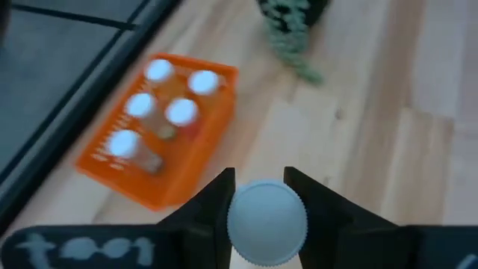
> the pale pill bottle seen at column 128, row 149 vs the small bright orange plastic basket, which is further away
Looks like the small bright orange plastic basket.
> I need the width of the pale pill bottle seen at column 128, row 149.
Somewhere near 2.2 centimetres.
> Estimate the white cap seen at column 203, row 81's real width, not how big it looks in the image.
I'd say 3.0 centimetres.
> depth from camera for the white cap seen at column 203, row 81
The camera is 23.1 centimetres from the white cap seen at column 203, row 81.
